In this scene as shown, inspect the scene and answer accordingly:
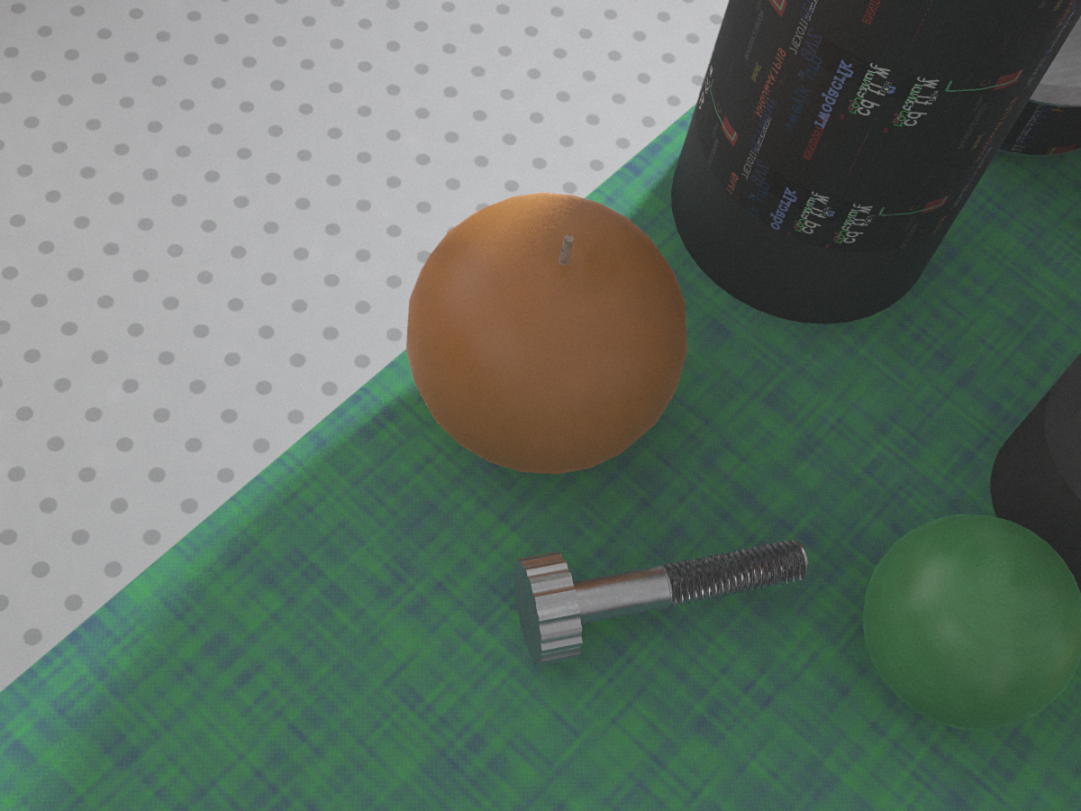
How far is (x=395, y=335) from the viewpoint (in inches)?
60.80

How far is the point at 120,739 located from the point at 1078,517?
26.3 centimetres

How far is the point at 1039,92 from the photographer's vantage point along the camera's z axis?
1.578 ft

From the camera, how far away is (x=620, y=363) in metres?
0.380

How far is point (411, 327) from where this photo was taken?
39.9cm

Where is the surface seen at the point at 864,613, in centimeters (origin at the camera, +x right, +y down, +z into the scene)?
(8.7, 5.5, 39.5)

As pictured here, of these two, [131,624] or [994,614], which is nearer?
[994,614]

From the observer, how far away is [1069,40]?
0.491 m

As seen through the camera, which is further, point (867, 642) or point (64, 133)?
point (64, 133)

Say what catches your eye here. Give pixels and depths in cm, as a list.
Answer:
- bolt [636,591]: 39.5 cm

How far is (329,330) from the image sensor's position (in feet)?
5.046

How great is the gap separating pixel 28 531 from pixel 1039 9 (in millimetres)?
1224

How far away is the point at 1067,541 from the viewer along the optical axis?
0.416 meters

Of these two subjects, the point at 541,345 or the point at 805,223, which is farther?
the point at 805,223

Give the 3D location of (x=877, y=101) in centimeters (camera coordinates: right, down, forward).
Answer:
(8.6, -7.8, 37.7)

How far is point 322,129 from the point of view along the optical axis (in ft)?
5.452

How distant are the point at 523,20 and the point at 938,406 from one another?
4.604 feet

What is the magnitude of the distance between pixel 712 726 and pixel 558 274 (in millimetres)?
129
